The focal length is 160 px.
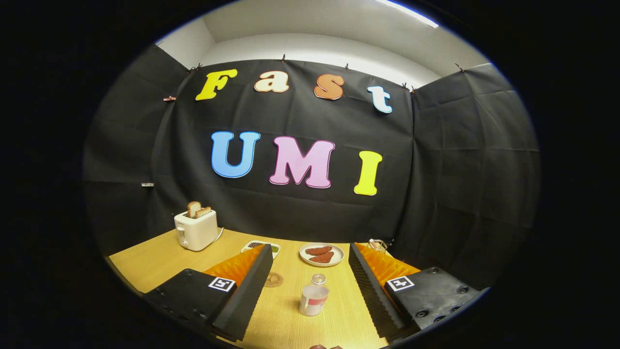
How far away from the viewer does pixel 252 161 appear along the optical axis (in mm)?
830

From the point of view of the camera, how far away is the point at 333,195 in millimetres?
886

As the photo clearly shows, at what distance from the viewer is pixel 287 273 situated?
0.463 metres

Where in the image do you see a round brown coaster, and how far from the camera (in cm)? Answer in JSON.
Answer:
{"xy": [274, 279], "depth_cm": 40.8}

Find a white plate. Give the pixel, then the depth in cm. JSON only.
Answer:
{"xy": [321, 254], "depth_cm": 62.5}

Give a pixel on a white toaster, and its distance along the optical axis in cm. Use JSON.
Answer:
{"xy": [195, 229], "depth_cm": 46.5}

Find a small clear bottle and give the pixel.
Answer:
(314, 299)

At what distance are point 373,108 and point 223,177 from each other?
42.47 inches

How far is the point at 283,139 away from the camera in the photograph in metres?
0.849

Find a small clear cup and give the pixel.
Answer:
(318, 278)

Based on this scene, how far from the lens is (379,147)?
92.1 centimetres

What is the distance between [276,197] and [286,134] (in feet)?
1.339

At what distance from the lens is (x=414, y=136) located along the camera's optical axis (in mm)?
963

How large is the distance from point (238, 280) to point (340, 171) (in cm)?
85.3

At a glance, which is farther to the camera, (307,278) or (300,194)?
(300,194)

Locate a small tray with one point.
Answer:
(253, 245)

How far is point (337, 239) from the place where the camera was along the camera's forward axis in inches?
35.29

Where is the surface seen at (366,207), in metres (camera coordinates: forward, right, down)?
(0.915, 0.322, 0.188)

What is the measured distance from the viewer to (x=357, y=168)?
2.962 ft

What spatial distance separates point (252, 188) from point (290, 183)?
0.714ft

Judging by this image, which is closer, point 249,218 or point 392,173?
point 249,218

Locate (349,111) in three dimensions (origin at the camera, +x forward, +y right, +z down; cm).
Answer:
(89.6, 22.5, -50.3)

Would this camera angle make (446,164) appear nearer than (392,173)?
Yes
